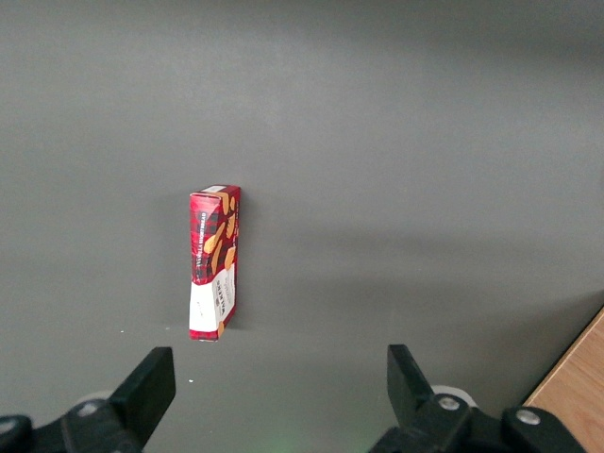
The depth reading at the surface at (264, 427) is 641 mm.
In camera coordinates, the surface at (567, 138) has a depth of 508 mm.
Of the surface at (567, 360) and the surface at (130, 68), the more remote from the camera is the surface at (567, 360).
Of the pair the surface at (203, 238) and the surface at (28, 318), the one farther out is the surface at (28, 318).
